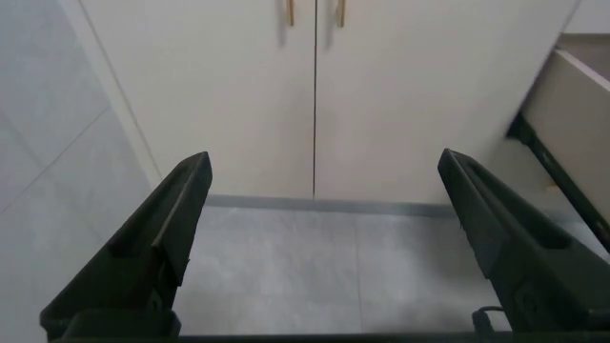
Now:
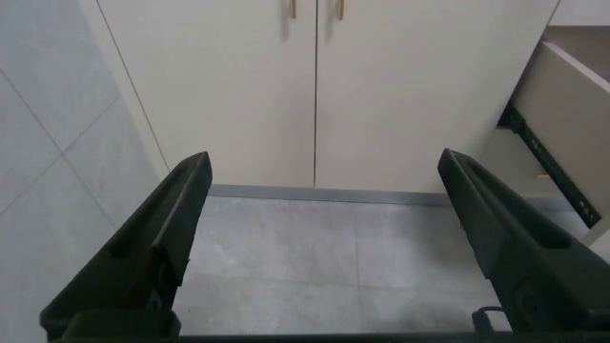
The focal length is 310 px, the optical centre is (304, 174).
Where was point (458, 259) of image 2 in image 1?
[463, 273]
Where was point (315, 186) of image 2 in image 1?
[314, 197]
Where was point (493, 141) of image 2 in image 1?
[501, 153]
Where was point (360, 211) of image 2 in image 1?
[361, 221]
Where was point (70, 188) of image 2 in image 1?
[54, 204]
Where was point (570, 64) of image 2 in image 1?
[586, 75]
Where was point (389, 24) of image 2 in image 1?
[393, 31]
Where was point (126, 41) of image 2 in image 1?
[115, 48]
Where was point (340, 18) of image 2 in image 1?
[341, 25]
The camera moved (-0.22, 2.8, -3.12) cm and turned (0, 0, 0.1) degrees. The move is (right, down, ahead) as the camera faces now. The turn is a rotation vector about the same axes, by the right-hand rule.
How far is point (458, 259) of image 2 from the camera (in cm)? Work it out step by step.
Match in image 1: (463, 273)
Lens distortion: small
Corrected for the turn = (463, 273) rotated by (0, 0, -0.1) degrees = (463, 273)
Disparity in y = 273 - 259 = 14 px
Pixels from centre = 273 - 174 = 99 px
Depth = (focal length · move down - pixels from centre · move ahead) / disparity = (310 · 2.8 - 99 · (-3.12)) / 14 = (868 - (-308.88)) / 14 = 1176.88 / 14 = 84.1 cm
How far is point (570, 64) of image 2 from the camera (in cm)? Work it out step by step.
Match in image 1: (586, 75)
Lens distortion: small
Corrected for the turn = (586, 75) rotated by (0, 0, -0.1) degrees = (586, 75)
Disparity in x = 586 - 570 = 16 px
Pixels from centre = 586 - 304 = 282 px
Depth = (focal length · move right - pixels from centre · move ahead) / disparity = (310 · (-0.22) - 282 · (-3.12)) / 16 = (-68.2 - (-879.84)) / 16 = 811.64 / 16 = 50.7 cm
